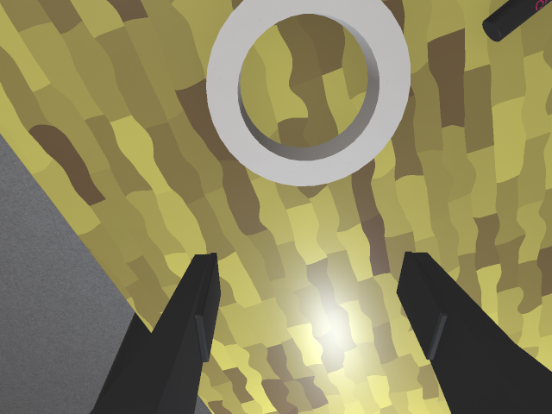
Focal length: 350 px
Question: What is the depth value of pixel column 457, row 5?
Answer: 18.9 cm

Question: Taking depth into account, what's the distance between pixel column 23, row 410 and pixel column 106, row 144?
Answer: 227.0 cm

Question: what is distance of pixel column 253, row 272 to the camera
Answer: 27.4 cm

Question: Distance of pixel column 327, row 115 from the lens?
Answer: 21.6 cm

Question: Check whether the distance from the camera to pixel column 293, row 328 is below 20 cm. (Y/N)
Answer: N

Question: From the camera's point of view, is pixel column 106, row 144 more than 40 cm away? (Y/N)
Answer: N

